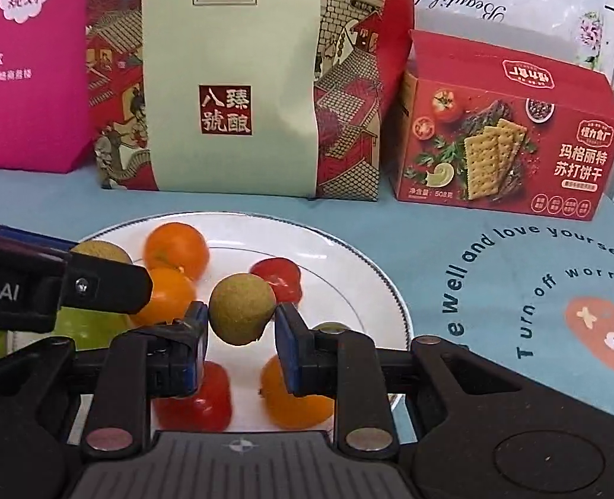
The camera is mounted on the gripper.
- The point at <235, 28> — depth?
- roughly 29.2 cm
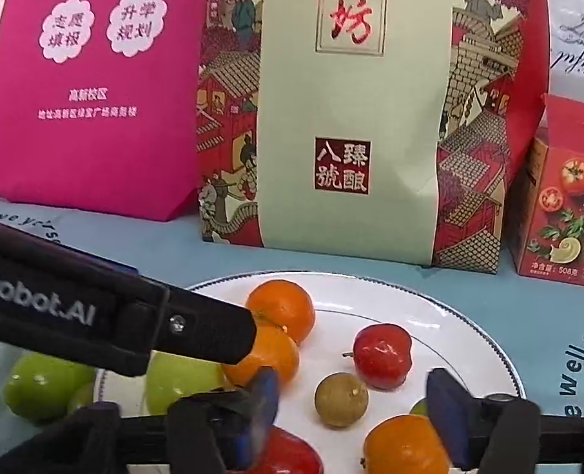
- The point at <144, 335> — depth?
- roughly 10.2 cm
